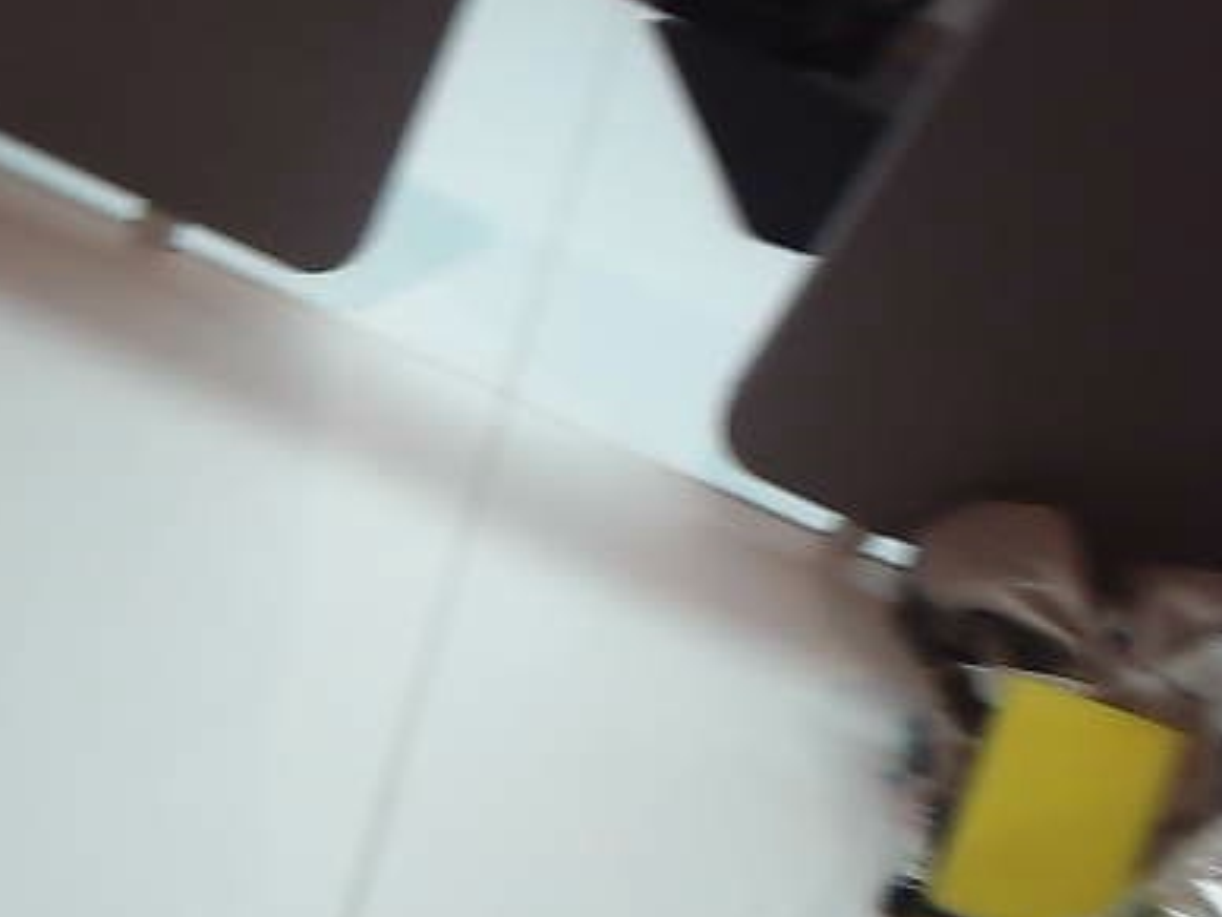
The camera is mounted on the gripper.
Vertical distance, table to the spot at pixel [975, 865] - 1.3 inches
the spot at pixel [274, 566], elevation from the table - 0.0 inches
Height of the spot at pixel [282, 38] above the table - 5.1 inches
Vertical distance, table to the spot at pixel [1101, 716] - 3.5 inches
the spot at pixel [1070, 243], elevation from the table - 8.0 inches
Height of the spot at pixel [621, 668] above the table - 0.0 inches
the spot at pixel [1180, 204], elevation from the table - 9.3 inches
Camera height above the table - 15.2 inches
